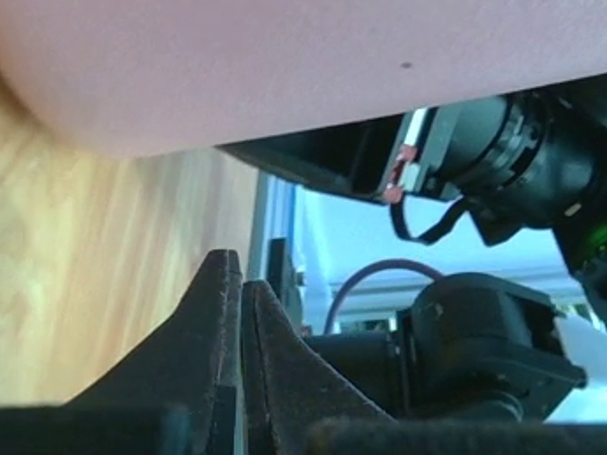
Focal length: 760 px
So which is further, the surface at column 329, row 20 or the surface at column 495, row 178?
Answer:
surface at column 495, row 178
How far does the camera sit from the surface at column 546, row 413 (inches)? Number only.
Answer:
15.3
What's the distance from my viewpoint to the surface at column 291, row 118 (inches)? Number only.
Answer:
5.8
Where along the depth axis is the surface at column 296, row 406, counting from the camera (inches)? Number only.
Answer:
3.3
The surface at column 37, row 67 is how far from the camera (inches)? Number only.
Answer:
5.6
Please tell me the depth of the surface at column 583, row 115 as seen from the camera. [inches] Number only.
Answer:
12.3
